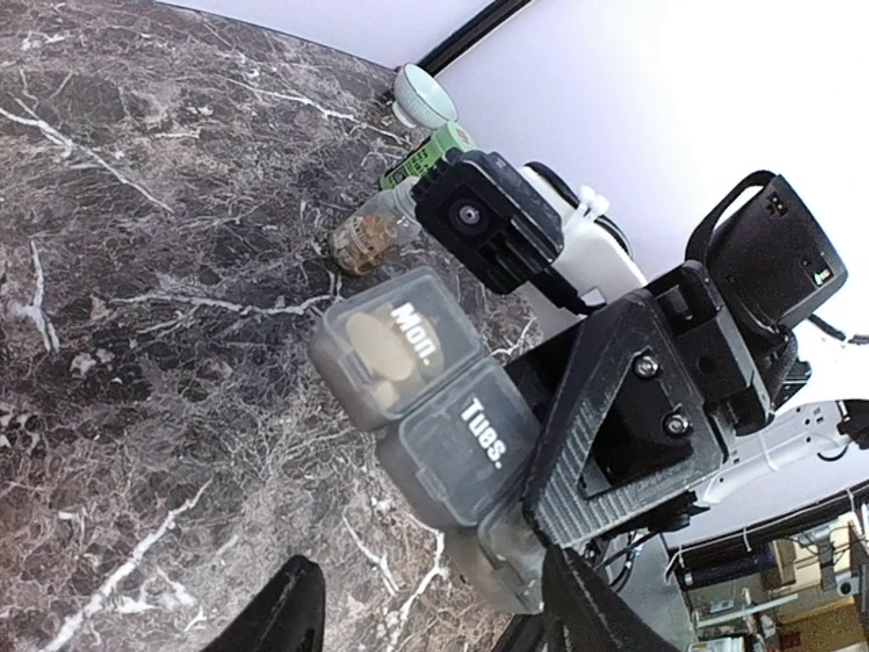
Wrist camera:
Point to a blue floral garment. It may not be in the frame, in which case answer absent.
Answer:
absent
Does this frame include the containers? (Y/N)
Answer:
Y
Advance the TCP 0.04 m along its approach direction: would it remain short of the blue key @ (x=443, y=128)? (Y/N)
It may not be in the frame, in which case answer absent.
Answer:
absent
